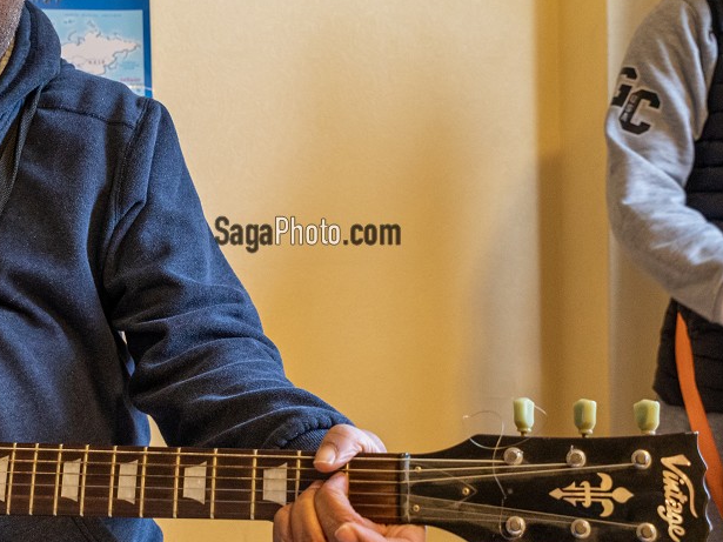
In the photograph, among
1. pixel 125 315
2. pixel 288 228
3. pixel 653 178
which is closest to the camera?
pixel 125 315

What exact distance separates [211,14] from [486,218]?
768 mm

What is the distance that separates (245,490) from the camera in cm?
125

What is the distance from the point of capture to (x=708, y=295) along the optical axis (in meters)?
1.92

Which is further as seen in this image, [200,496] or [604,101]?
[604,101]

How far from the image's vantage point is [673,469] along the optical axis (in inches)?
44.5

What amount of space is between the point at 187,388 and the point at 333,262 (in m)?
1.19

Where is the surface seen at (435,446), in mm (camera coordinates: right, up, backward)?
(160, -381, -2692)

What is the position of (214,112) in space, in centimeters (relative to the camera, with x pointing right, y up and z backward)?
(-30, 32, -246)

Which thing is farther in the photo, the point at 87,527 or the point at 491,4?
the point at 491,4

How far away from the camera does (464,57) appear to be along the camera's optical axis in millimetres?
2707

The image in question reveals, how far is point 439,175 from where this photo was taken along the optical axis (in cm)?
269

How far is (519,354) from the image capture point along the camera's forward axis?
9.18 ft

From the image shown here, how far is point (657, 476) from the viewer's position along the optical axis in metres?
1.14

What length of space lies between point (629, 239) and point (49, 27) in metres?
1.01

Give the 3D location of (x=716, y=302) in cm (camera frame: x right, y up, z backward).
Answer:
(54, -5, -190)

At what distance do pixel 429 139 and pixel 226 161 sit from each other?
473 millimetres

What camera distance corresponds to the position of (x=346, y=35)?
2.58m

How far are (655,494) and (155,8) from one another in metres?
1.60

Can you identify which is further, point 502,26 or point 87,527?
point 502,26

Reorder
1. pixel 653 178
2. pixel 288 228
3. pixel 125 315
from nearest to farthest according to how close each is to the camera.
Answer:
pixel 125 315 < pixel 653 178 < pixel 288 228

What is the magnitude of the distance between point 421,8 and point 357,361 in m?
0.78

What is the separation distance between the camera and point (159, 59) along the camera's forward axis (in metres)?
2.41
